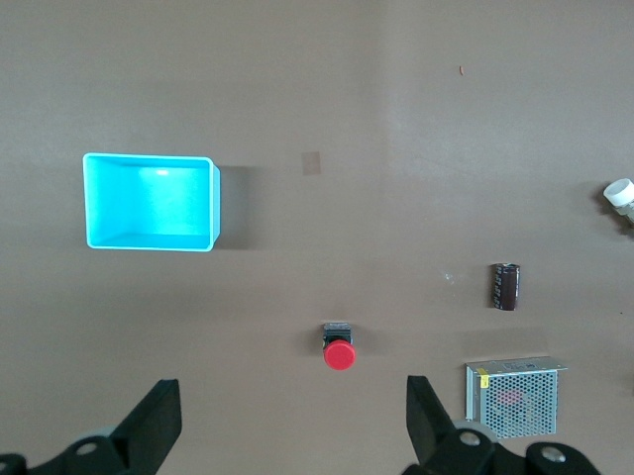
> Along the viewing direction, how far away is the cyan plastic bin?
Approx. 512 millimeters.
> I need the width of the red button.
Approx. 38 millimeters.
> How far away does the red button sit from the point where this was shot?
Approx. 479 millimeters.
